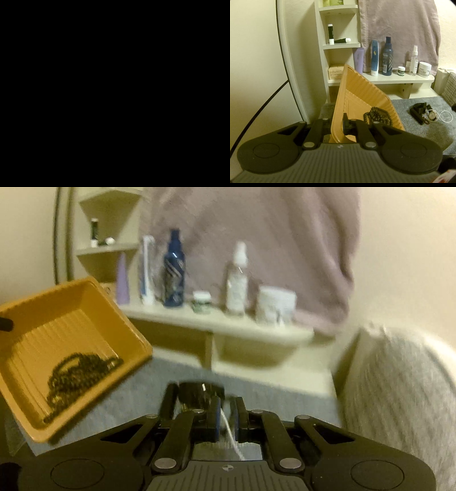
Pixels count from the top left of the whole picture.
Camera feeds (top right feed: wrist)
depth to the ribbed orange plastic tray near (361, 96) - 0.352 meters.
pixel (291, 39) depth - 0.373 meters.
range to pixel (385, 90) - 0.467 meters.
range the ribbed orange plastic tray near (361, 96) to pixel (330, 75) - 0.134 meters.
distance from pixel (332, 44) to pixel (291, 39) - 0.206 meters.
